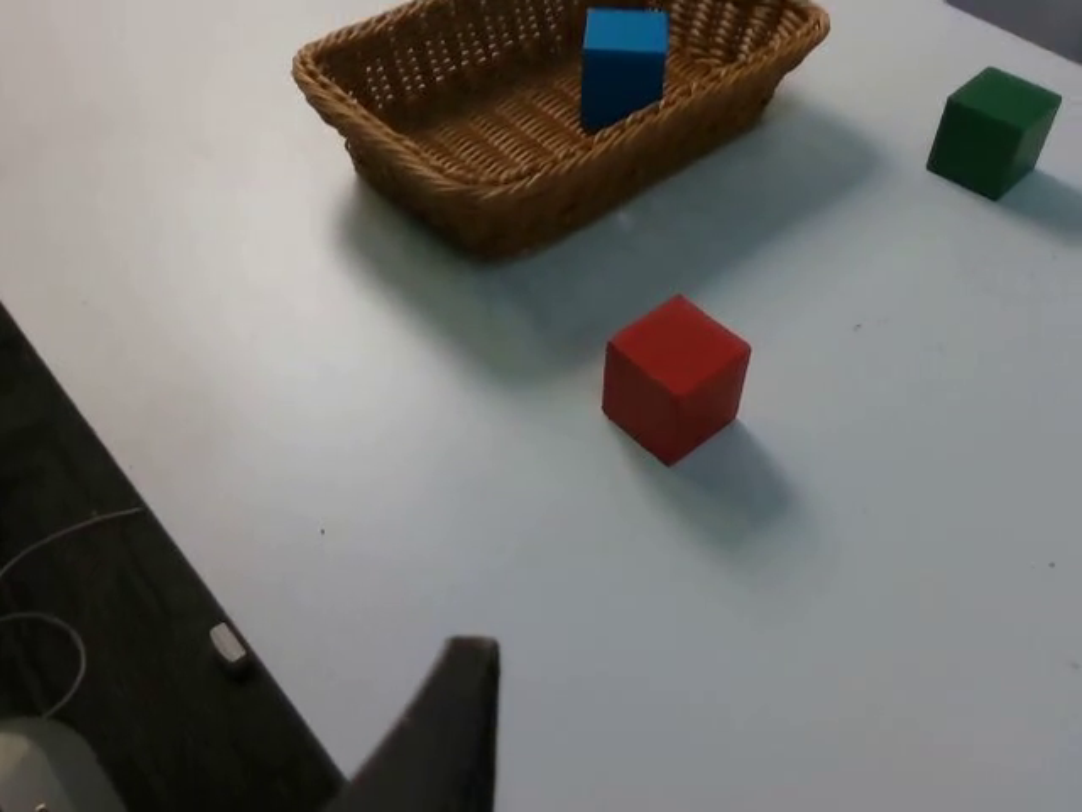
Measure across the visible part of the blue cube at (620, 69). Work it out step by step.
Actual span: about 5.0 cm
Edge pixels: (581, 68), (664, 71)
Span in the image = sqrt((664 - 581)^2 + (71 - 68)^2) = 83 px
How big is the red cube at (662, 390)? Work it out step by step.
Actual span: about 7.0 cm
Edge pixels: (626, 434), (718, 324)
Span in the image = sqrt((718 - 626)^2 + (434 - 324)^2) = 143 px
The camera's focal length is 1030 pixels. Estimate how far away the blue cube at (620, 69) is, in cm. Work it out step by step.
Distance = focal length * actual span / span in the image = 1030 * 5.0 / 83 = 62.0 cm
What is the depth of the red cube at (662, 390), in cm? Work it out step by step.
Distance = focal length * actual span / span in the image = 1030 * 7.0 / 143 = 50.4 cm
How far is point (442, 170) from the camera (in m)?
0.532
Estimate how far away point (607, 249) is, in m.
0.604
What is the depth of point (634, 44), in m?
0.623
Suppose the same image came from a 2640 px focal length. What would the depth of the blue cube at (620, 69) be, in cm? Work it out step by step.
Distance = focal length * actual span / span in the image = 2640 * 5.0 / 83 = 159.0 cm
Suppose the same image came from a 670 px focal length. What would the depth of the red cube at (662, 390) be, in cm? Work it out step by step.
Distance = focal length * actual span / span in the image = 670 * 7.0 / 143 = 32.8 cm
